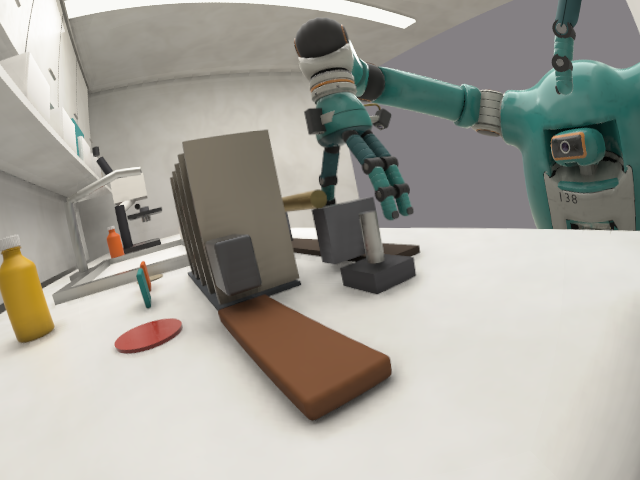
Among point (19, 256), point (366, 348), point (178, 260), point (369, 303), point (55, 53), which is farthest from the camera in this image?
point (55, 53)

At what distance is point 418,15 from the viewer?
2.560 m

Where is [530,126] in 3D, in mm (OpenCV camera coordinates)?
(446, -241, 525)

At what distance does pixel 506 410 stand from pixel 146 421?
18.4cm

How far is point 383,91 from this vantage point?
24.50 inches

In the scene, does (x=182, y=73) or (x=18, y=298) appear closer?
(x=18, y=298)

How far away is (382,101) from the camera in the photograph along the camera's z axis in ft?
2.077

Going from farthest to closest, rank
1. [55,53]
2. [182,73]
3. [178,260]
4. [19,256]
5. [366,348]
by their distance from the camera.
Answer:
1. [182,73]
2. [55,53]
3. [178,260]
4. [19,256]
5. [366,348]

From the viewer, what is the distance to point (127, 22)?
65.89 inches

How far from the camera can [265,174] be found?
344 millimetres

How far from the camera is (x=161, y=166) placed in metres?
3.002

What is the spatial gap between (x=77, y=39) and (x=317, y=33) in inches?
103.68

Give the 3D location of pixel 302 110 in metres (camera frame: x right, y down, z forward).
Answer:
(-0.229, -1.698, 3.843)

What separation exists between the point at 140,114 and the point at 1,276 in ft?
10.869

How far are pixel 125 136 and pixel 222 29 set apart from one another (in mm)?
1524

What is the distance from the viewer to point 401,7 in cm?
238.5

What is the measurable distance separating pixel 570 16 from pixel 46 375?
1.902 ft

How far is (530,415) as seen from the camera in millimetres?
93

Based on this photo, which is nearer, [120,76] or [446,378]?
[446,378]

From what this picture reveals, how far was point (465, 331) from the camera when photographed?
0.577 feet

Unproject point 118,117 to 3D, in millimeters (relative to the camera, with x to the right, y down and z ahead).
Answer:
(-2184, -1328, 2705)
